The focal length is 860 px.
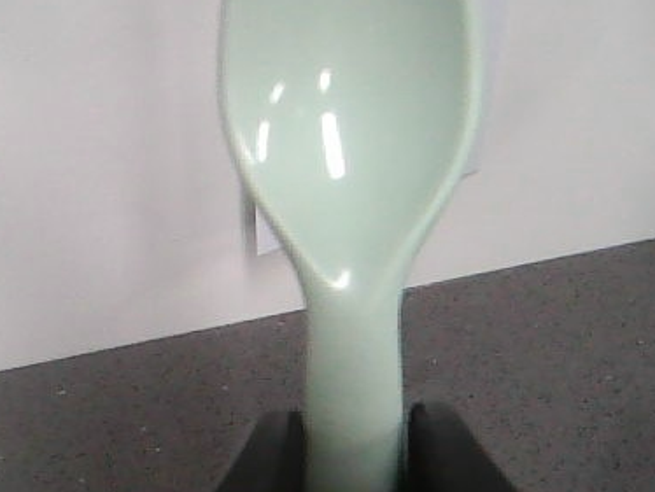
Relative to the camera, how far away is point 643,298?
715mm

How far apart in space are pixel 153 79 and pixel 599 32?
0.326 metres

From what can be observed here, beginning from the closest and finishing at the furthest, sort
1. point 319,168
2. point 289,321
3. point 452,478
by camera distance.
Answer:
point 452,478, point 319,168, point 289,321

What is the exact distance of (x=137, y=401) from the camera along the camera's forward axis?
0.632 m

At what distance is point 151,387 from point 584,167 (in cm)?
38.6

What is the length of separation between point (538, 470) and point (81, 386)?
331mm

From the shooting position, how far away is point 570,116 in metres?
0.674

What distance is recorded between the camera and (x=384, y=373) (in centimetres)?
11.1

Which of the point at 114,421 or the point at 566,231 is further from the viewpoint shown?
the point at 566,231

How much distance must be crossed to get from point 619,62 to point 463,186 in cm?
15.0

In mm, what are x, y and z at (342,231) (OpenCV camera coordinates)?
(2, -2, 117)

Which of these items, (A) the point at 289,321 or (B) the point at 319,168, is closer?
(B) the point at 319,168

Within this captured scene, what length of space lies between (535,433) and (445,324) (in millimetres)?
122

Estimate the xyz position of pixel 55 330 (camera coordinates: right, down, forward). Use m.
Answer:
(-0.200, 0.062, 0.650)

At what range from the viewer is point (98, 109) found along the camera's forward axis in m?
0.555

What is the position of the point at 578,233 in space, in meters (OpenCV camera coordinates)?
(0.220, -0.011, 0.752)

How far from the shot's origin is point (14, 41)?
516 mm

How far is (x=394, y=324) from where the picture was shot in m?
0.115

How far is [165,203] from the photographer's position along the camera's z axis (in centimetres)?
61.2

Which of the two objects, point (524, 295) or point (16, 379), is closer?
point (16, 379)

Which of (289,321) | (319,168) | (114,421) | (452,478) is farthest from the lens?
(289,321)

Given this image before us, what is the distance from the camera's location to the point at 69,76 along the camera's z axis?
53.6 centimetres

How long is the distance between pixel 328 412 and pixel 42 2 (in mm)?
458
